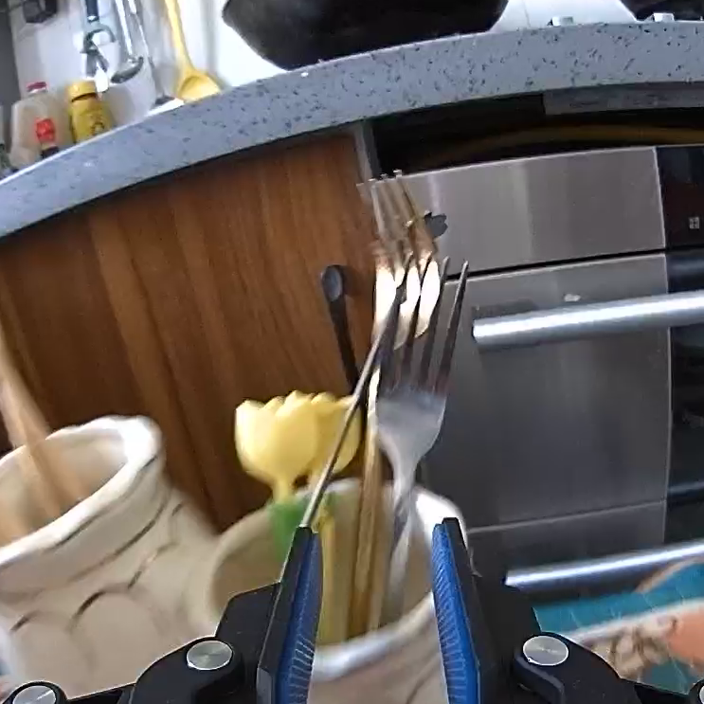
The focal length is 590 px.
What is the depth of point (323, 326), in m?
0.420
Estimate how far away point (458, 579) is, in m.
0.096
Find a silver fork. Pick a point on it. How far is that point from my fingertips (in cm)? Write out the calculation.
Where the fingertips would meet: at (384, 560), depth ≈ 12.9 cm
Silver fork: at (413, 383), depth ≈ 18.4 cm
Ahead = object depth − fingertip depth = 18.4 − 12.9 = 5.5 cm
Right of the fingertips ≈ 1.0 cm
Down from the fingertips ≈ -4.2 cm
Distance = √(ahead² + right² + down²) = √(5.5² + 1.0² + (-4.2)²) = 7.0 cm
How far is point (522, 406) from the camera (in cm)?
42.9
